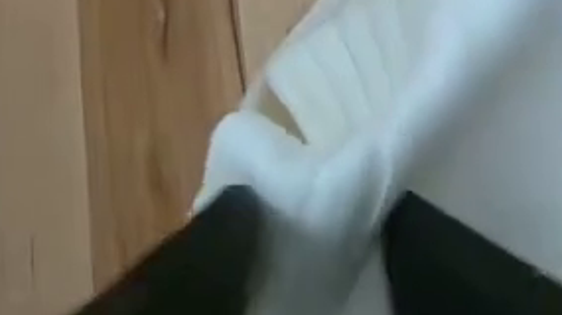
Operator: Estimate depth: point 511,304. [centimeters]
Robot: The depth is 6.9 centimeters.
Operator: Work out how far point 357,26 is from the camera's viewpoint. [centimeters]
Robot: 14.0 centimeters, roughly.
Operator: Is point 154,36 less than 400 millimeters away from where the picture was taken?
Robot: Yes
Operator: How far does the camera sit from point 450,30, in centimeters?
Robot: About 12.1 centimeters.
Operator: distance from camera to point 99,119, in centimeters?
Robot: Point 99,119 sits about 17.4 centimeters away.
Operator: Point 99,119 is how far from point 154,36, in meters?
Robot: approx 0.028 meters
